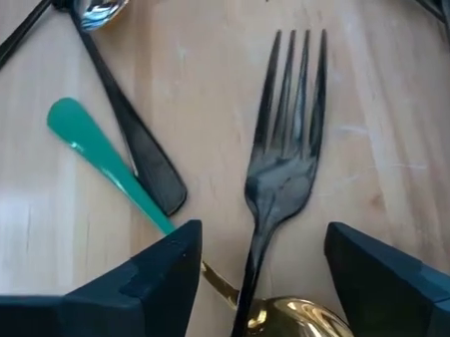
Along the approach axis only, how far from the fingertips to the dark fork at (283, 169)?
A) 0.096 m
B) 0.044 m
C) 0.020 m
C

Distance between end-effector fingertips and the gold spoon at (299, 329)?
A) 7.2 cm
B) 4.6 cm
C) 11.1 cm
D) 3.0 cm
D

